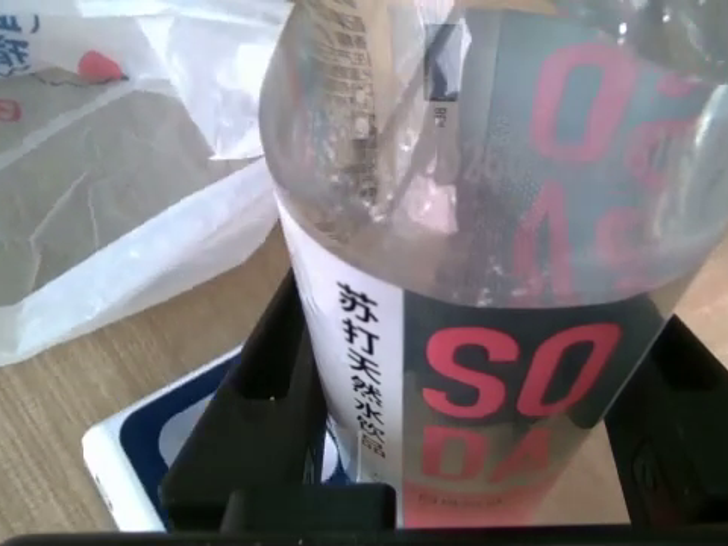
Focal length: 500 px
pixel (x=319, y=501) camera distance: 64 millimeters
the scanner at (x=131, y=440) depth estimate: 221 millimeters
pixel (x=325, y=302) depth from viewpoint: 70 millimeters
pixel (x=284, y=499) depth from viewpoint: 65 millimeters
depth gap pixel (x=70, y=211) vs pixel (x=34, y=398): 53 millimeters
